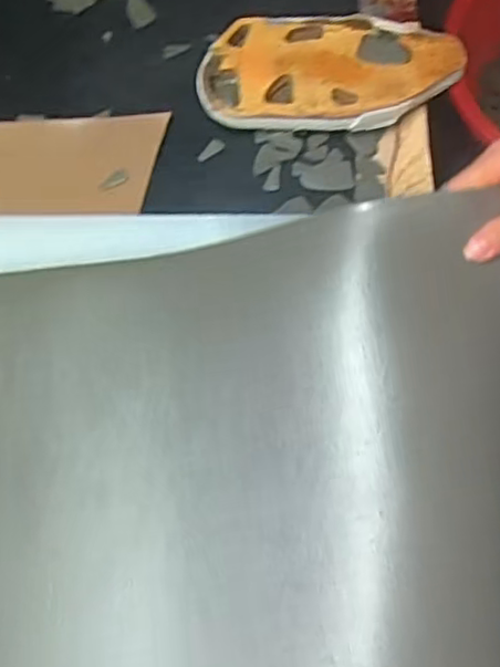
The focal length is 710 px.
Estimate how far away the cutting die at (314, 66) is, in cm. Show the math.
Edge pixels: (196, 71), (464, 71)
Real size ~ 23.0 cm
Apparent size = 464 - 196 = 268 px
Distance = focal length * real size / apparent size = 710 * 23.0 / 268 = 60.9 cm
